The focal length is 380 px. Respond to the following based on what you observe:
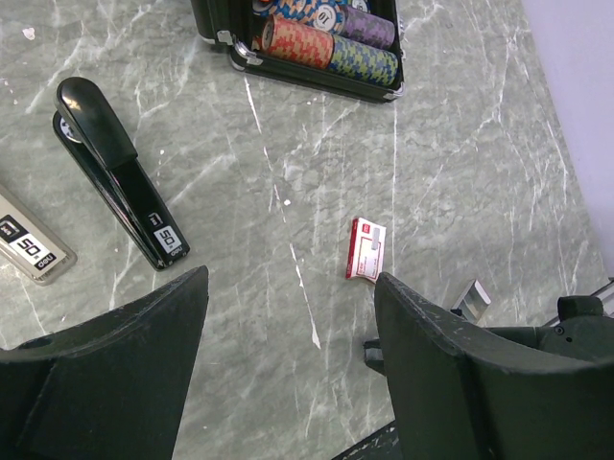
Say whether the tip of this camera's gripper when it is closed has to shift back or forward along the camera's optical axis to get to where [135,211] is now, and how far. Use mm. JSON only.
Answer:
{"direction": "forward", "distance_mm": 127}

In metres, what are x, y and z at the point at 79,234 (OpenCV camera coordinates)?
(-0.179, 0.001, 0.294)

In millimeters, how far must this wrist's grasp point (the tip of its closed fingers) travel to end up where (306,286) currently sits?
233

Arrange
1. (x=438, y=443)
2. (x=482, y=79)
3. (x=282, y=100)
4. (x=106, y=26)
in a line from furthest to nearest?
(x=482, y=79), (x=282, y=100), (x=106, y=26), (x=438, y=443)

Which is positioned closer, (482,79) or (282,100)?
(282,100)

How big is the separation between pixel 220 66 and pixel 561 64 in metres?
0.656

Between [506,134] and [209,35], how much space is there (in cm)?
48.2

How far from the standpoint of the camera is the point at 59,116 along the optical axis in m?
0.294

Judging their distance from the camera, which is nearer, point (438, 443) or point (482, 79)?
point (438, 443)

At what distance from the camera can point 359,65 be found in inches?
16.15

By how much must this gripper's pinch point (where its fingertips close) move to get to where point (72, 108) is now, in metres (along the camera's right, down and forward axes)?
(-0.149, -0.100, 0.097)

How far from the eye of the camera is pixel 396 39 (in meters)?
0.445

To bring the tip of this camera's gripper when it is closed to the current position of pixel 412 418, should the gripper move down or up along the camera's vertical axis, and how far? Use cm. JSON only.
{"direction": "down", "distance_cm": 3.0}

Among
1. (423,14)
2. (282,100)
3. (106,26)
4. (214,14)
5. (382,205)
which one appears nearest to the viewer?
(214,14)

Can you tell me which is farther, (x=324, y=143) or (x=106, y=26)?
(x=324, y=143)

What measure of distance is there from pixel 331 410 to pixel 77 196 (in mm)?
301

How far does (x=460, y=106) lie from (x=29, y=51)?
514 millimetres

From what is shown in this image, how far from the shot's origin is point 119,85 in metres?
0.328

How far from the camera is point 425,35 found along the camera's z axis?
0.538m

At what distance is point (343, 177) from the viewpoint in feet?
1.396

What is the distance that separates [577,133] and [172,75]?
2.337 feet

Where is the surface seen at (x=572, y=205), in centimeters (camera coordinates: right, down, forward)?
(46.7, -4.7, 65.0)

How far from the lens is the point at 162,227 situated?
28.6 cm

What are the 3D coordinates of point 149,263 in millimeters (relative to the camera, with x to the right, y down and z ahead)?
(-132, 26, 315)

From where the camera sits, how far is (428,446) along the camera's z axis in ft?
0.278

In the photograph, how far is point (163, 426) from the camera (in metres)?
0.105

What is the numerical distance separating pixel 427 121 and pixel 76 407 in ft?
1.709
